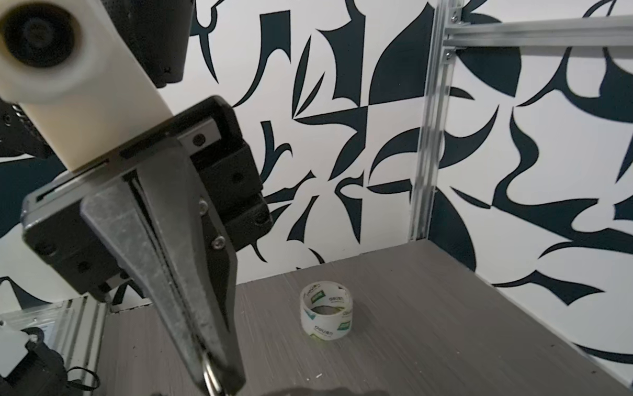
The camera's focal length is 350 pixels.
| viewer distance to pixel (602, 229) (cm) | 59 |
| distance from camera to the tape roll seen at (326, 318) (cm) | 57 |
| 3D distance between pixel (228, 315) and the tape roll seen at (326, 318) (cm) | 47 |
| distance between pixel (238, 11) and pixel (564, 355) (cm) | 71 |
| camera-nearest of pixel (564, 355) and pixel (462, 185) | pixel (564, 355) |
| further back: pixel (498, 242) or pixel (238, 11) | pixel (498, 242) |
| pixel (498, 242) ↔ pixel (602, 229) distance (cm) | 17 |
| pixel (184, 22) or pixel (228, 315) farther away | pixel (184, 22) |
